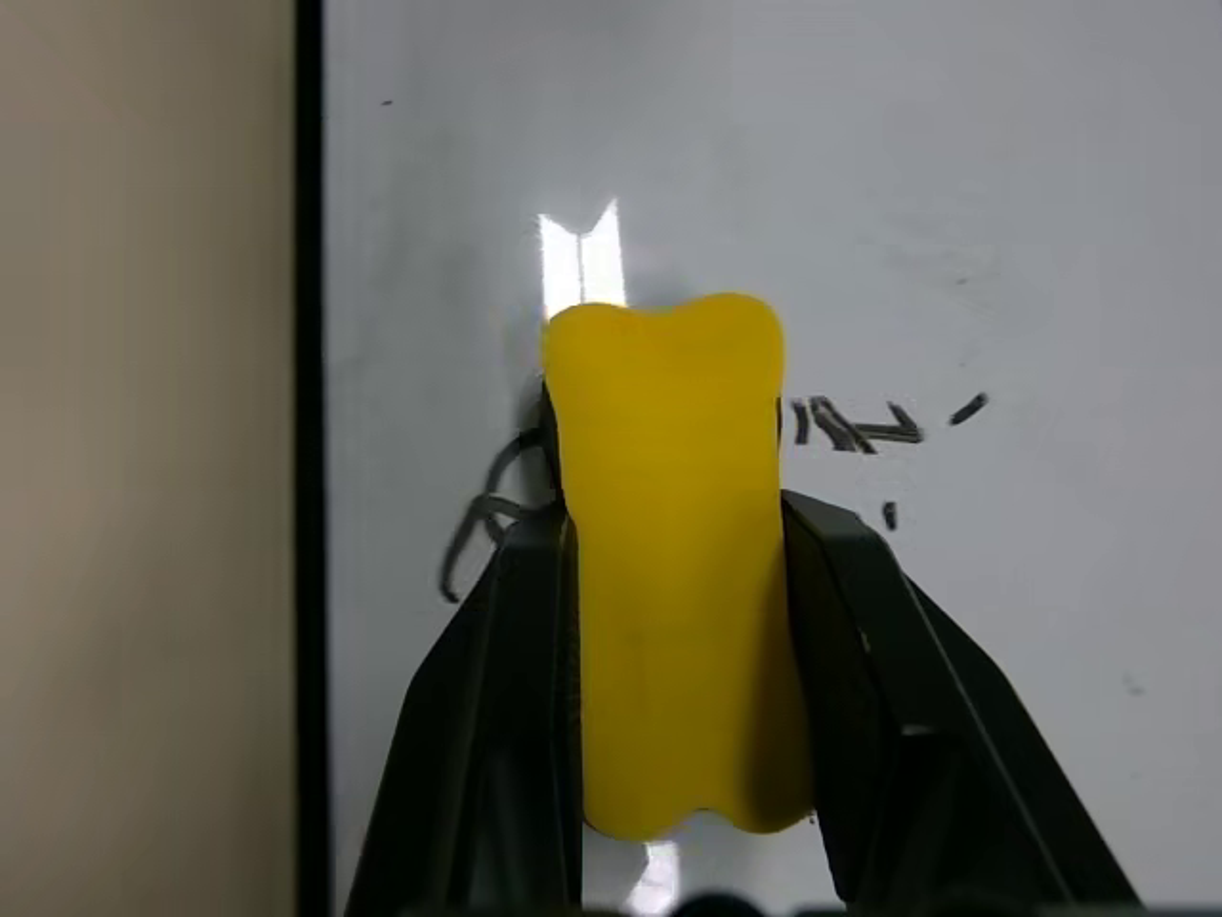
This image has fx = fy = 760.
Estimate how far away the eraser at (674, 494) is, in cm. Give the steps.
True size: about 6.1 cm
Endpoints: (660, 308), (698, 810)
Size in pixels = sqrt((698 - 660)^2 + (810 - 308)^2) = 503 px
Depth = focal length * true size / size in pixels = 760 * 6.1 / 503 = 9.2 cm
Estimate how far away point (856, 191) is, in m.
0.124
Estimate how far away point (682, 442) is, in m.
0.093
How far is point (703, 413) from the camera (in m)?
0.094
